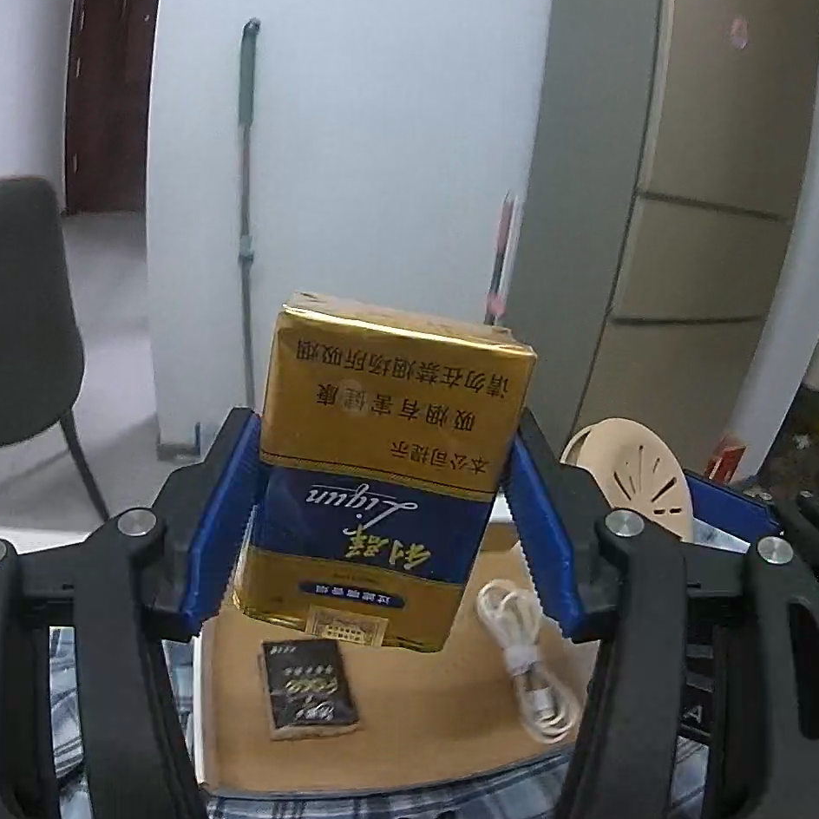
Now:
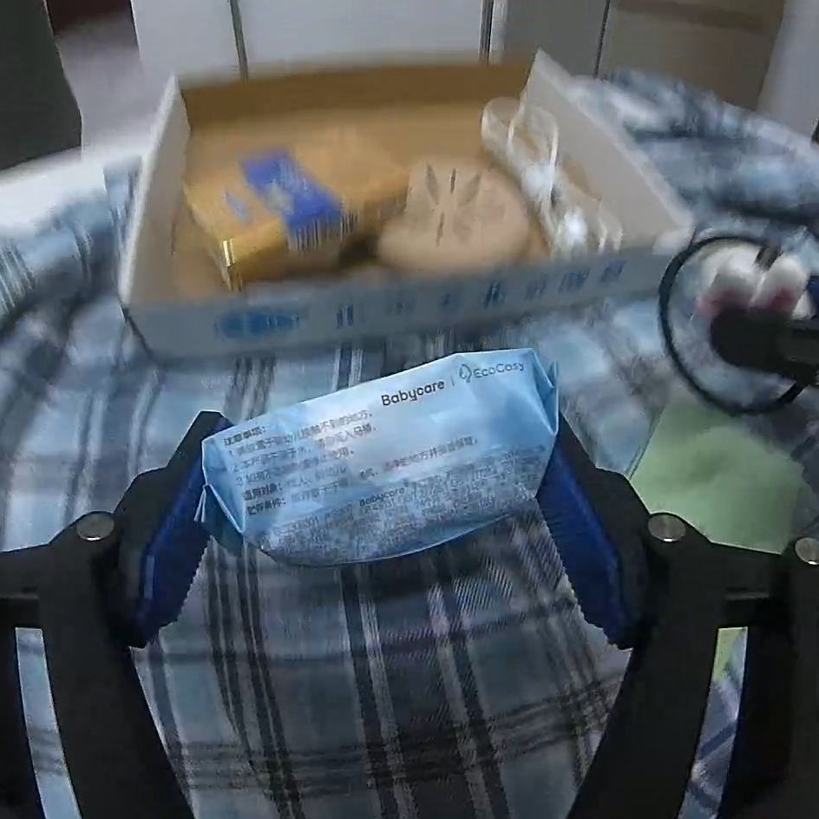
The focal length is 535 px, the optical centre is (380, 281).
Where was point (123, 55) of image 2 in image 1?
[130, 258]
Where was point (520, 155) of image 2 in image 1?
[506, 630]
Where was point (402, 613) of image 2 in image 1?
out of view
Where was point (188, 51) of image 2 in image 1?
[197, 317]
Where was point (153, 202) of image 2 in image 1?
[201, 675]
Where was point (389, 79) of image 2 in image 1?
hidden
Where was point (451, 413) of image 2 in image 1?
out of view
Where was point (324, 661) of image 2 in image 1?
out of view
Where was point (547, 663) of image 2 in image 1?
out of view
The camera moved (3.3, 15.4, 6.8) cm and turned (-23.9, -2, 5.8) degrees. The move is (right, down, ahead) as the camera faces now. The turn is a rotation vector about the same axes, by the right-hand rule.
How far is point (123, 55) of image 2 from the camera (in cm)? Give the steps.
Same point in image 1: (130, 258)
Lens distortion: too large to triangulate
Estimated depth ≈ 261.6 cm
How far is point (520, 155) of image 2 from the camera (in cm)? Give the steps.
Same point in image 1: (506, 630)
Lens distortion: too large to triangulate
Estimated depth ≈ 28.2 cm
